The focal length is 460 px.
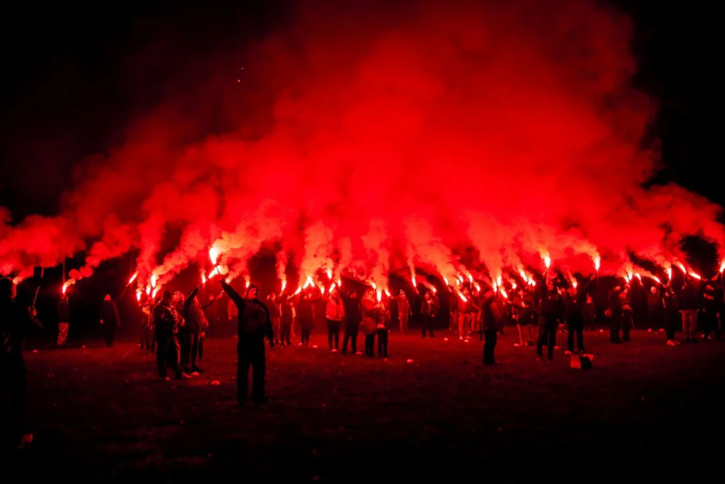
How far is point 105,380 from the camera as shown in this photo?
407 inches

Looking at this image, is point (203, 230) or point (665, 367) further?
point (203, 230)

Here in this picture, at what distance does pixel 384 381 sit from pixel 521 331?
8731 mm

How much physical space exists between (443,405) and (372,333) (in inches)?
249

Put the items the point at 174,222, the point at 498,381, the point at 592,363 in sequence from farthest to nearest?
the point at 174,222
the point at 592,363
the point at 498,381

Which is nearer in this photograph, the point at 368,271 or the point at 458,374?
the point at 458,374

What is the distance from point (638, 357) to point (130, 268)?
89.4ft

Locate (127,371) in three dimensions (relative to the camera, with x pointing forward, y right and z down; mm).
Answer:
(11641, -6012, 3302)

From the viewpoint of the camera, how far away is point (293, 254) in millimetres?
32688

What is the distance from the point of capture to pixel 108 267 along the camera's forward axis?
28.5 metres

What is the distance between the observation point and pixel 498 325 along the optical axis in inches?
468

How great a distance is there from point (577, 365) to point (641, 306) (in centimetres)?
2240

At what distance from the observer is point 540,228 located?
27.6 metres

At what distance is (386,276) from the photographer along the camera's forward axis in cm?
3128

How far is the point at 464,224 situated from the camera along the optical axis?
31156 mm

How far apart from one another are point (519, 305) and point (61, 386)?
1475cm

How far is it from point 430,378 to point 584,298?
262 inches

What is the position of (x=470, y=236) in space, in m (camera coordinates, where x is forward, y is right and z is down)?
(31.45, 7.49, -0.39)

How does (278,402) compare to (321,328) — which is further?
(321,328)

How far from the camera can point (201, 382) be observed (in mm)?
10055

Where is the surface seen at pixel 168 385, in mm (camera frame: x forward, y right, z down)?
(9672, -4126, 3043)

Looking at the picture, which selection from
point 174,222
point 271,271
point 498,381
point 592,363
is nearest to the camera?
point 498,381

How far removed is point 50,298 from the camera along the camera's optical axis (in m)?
28.4
